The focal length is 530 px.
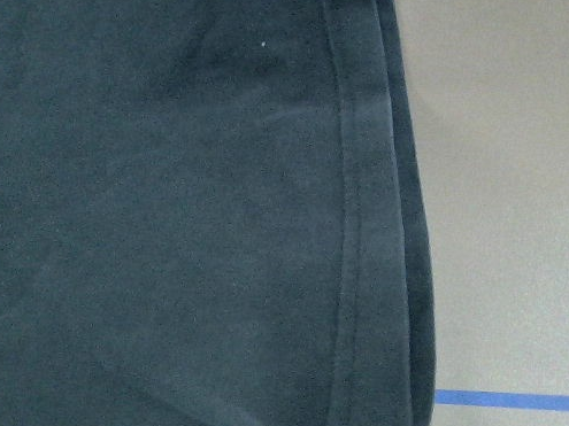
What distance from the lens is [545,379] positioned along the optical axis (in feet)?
0.883

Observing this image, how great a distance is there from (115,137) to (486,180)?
177 millimetres

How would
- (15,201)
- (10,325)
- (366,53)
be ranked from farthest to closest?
(15,201) > (10,325) > (366,53)

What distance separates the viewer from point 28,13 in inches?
10.39

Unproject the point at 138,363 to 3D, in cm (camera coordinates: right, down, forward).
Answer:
(-6.4, 6.6, 23.3)

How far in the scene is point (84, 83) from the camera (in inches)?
10.39

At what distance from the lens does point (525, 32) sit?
210mm

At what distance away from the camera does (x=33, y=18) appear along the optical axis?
264 millimetres

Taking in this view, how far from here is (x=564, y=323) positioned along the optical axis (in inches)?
9.99

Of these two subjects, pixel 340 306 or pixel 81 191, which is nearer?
pixel 340 306

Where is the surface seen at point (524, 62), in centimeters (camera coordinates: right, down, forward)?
(9.8, -6.1, 21.5)

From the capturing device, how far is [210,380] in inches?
9.10

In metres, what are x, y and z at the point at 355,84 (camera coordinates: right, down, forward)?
(0.031, -0.056, 0.230)

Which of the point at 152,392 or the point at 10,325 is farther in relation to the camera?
the point at 10,325

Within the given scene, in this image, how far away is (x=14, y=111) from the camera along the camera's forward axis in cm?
27.6

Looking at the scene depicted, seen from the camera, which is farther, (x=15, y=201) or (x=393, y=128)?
(x=15, y=201)

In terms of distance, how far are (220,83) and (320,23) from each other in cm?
5.2

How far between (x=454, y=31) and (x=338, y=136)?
0.209 feet

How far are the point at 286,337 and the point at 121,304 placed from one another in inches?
3.07

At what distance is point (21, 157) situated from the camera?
0.901ft

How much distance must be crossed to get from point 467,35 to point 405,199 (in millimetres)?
73

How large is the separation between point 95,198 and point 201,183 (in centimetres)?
5.5

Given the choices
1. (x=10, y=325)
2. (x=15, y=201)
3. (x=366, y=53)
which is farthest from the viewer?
(x=15, y=201)
